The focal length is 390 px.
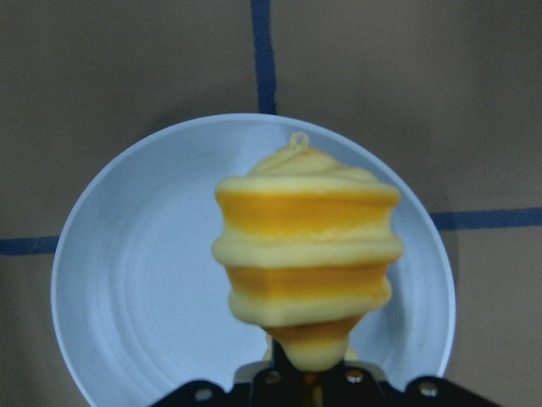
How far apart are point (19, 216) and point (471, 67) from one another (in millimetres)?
252

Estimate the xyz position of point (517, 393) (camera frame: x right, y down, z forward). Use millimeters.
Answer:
(140, 109, 224)

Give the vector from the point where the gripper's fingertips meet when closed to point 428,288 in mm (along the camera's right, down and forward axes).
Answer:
(64, -16, 32)

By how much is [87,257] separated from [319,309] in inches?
5.61

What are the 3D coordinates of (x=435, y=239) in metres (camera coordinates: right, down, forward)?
(0.074, 0.016, 0.179)

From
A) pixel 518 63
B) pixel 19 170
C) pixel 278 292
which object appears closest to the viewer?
pixel 278 292

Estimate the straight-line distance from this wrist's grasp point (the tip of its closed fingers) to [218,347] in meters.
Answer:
0.082

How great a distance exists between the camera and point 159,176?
0.200m

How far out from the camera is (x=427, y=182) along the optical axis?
0.204 m

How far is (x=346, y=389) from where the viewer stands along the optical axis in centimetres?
10.8

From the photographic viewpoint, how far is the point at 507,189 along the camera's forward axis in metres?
0.202

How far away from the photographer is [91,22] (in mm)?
198

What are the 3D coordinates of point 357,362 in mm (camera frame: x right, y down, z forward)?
(26, 49, 122)

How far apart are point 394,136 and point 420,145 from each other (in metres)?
0.014

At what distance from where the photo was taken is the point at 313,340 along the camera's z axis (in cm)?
11.9

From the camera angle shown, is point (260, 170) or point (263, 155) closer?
point (260, 170)

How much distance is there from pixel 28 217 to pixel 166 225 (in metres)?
0.080

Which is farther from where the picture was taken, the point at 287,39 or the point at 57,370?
the point at 57,370

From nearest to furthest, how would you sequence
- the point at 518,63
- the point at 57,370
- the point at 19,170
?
1. the point at 518,63
2. the point at 19,170
3. the point at 57,370

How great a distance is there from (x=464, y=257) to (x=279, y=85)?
13.3 cm

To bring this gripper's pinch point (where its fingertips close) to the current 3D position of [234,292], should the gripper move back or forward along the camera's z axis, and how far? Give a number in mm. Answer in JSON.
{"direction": "back", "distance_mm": 36}

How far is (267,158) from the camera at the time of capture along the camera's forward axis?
0.444 ft

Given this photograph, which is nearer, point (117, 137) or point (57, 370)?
point (117, 137)

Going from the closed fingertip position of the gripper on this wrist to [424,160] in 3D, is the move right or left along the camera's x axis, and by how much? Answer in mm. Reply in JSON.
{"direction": "right", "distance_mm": 66}

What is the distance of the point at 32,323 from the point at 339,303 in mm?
205

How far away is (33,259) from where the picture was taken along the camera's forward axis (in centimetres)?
22.6

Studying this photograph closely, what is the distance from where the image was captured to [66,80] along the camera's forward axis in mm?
204
